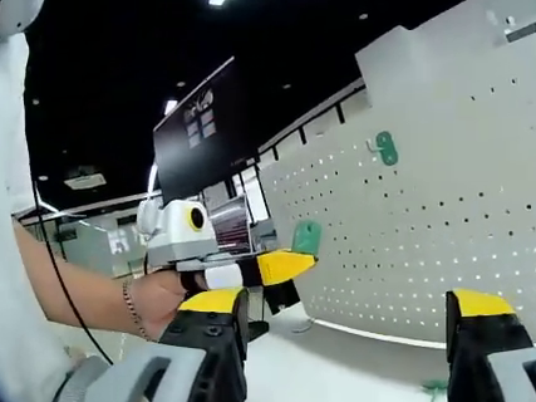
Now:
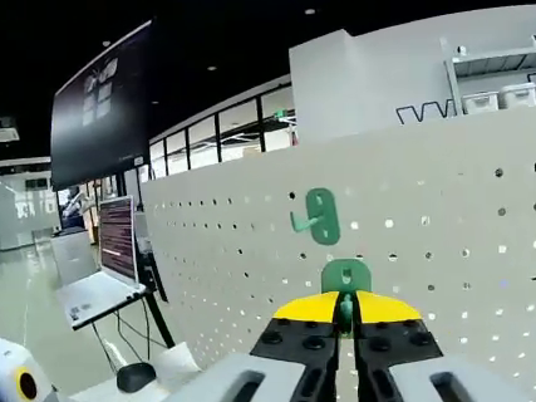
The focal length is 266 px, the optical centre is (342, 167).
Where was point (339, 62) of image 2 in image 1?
[404, 57]
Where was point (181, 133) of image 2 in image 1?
[269, 151]
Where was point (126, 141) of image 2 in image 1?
[235, 149]
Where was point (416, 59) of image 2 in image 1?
[472, 39]
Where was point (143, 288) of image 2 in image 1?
hidden
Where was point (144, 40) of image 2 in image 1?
[233, 71]
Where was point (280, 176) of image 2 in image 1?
[355, 133]
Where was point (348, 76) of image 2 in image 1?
[414, 68]
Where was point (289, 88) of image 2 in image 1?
[364, 90]
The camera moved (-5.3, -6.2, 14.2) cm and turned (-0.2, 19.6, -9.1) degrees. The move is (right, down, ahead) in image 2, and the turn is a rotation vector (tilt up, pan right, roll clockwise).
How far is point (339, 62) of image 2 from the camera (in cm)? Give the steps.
In image 1: (404, 57)
Lens distortion: too large to triangulate
Estimated depth ≈ 263.3 cm
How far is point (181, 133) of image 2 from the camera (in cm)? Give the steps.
In image 1: (269, 151)
Lens distortion: too large to triangulate
Estimated depth ≈ 437.1 cm
